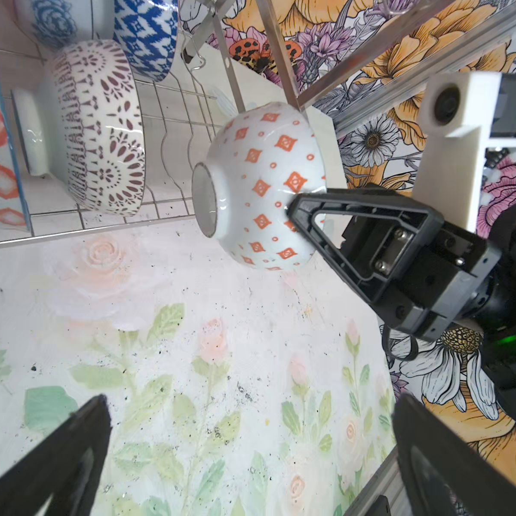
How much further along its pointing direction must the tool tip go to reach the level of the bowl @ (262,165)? About 0.108 meters along the axis.
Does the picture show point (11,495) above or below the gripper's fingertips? Point (11,495) appears below the gripper's fingertips in the picture.
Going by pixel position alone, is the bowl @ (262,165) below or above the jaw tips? The bowl @ (262,165) appears above the jaw tips in the shot.
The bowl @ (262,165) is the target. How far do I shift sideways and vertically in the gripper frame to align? It's 0.007 meters right and 0.053 meters up in the gripper's frame.
